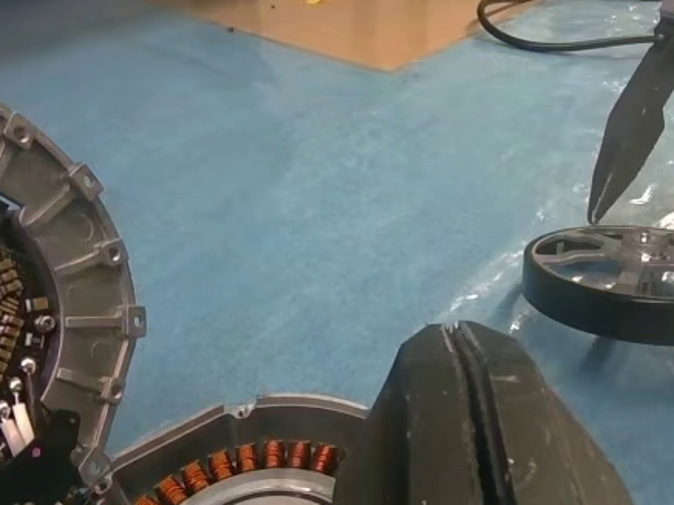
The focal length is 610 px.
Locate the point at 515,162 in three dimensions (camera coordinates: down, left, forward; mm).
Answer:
(-46, -93, 314)

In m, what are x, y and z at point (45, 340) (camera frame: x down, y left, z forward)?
(0.019, 0.061, 0.130)

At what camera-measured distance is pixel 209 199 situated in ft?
0.944

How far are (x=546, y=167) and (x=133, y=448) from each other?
0.817 feet

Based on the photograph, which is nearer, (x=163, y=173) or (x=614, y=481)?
(x=614, y=481)

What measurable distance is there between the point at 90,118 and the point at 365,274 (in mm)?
211

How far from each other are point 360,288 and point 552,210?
106mm

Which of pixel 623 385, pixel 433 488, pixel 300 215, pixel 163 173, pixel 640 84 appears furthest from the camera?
pixel 163 173

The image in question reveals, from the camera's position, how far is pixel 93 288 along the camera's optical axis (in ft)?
0.453

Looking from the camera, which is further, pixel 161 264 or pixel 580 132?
pixel 580 132

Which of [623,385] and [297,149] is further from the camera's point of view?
[297,149]

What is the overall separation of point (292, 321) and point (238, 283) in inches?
1.24

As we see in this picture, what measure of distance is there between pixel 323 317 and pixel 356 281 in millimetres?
24

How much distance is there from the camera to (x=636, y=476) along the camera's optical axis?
0.536 feet

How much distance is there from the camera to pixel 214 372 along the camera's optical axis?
20.0cm

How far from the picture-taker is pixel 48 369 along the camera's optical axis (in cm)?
12.8

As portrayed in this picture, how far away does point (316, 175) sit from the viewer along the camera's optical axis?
0.305 m

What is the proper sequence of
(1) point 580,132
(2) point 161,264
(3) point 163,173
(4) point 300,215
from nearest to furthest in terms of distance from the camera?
(2) point 161,264 → (4) point 300,215 → (3) point 163,173 → (1) point 580,132

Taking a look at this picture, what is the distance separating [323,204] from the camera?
283 millimetres

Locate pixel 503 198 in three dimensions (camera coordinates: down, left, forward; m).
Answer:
(-0.025, -0.079, 0.286)

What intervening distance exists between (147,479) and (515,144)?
265mm

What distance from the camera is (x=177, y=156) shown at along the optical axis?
0.321m

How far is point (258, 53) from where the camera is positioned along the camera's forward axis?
17.67 inches
